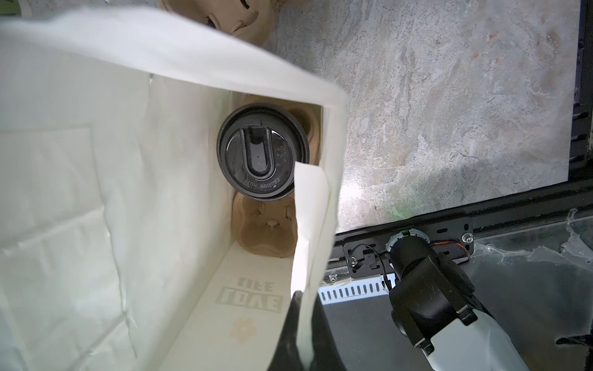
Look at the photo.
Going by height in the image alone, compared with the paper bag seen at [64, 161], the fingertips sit lower.
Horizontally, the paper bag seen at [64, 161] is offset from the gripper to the left.
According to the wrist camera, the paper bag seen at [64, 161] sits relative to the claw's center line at 5.6 cm up.
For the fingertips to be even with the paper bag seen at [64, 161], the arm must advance 2.0 cm.
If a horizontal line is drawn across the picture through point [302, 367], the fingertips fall above it.
